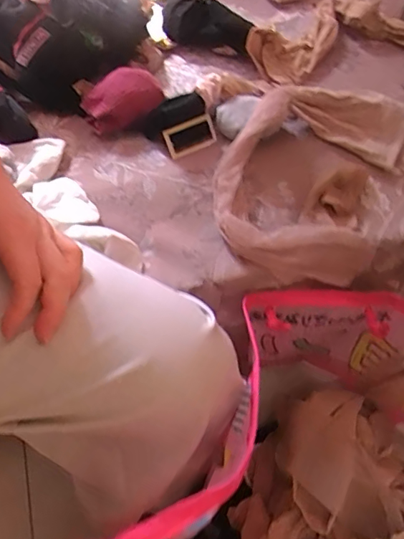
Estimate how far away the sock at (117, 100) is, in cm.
54.3
